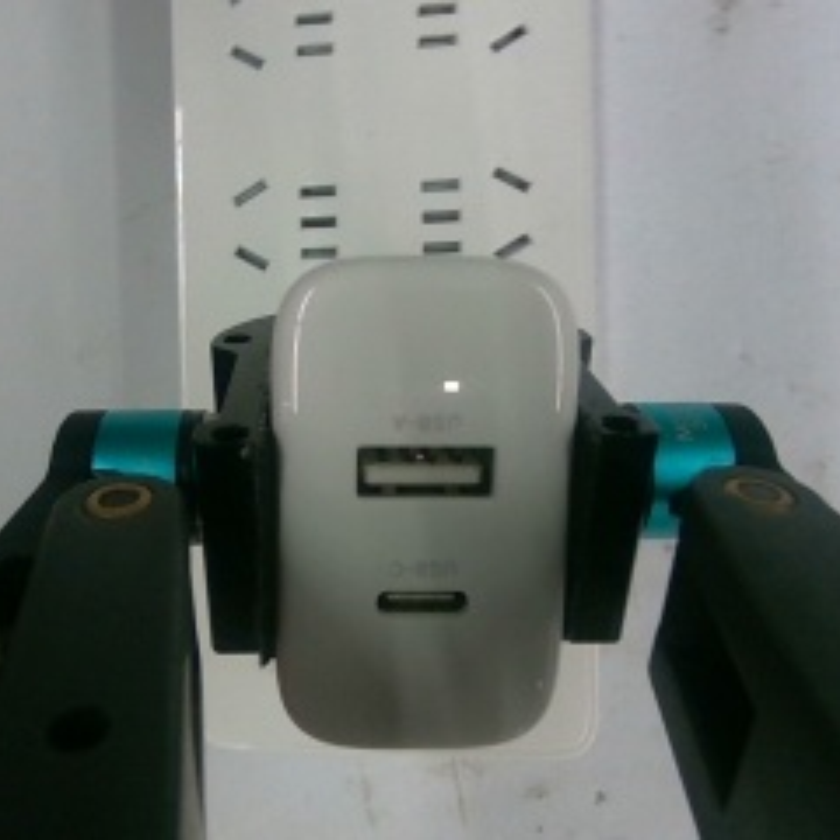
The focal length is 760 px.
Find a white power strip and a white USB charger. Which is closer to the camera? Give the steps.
White power strip: at (376, 120), depth ≈ 15.6 cm
White USB charger: at (421, 509), depth ≈ 7.1 cm
Comparison: 7.1 < 15.6
Closer to the camera: white USB charger
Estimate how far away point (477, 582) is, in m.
0.074
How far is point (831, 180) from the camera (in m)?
0.174
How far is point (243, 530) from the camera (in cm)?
7.3
